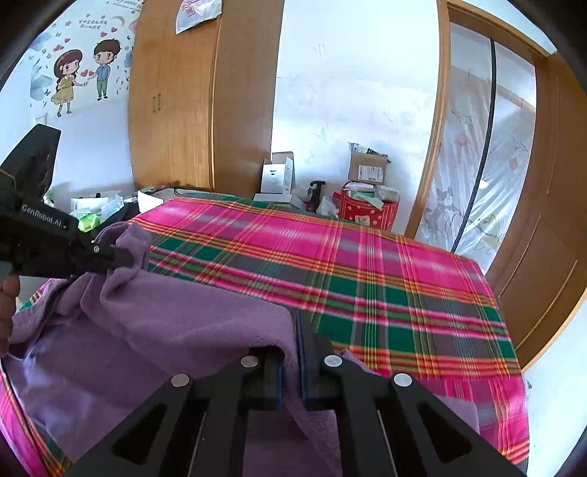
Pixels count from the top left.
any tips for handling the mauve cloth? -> Pinch it gently near an edge and move slowly so it doesn't bunch up or snag.
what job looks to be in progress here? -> handling or folding a mauve cloth
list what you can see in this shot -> A bed with a striped plaid cover, a mauve cloth, a black gripper, a wooden cupboard, some boxes, a wooden door and cartoon wall art.
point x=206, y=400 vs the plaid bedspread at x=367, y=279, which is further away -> The plaid bedspread at x=367, y=279.
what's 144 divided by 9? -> 16
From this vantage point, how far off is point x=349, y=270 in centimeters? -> 33.0cm.
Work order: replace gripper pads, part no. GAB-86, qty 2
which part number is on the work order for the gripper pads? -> The part number is GAB-86.
